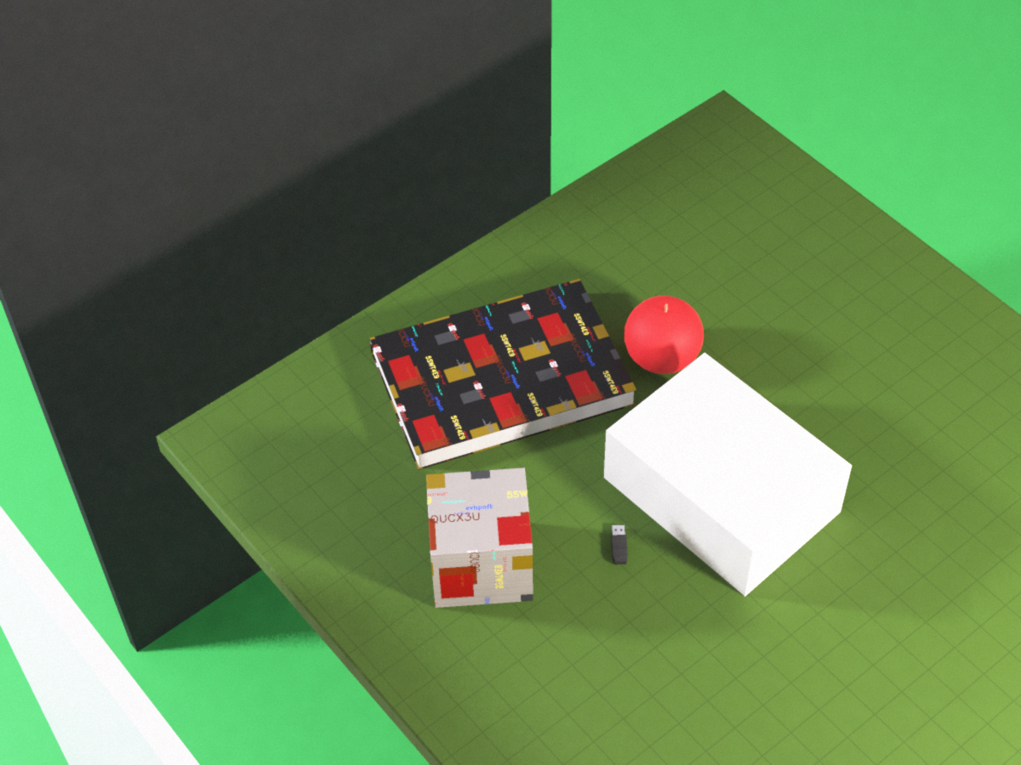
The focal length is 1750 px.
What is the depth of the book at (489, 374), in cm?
181.2
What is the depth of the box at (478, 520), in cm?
164.6
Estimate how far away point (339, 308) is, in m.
2.41
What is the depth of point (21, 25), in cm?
175.0
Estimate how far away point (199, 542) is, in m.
2.54
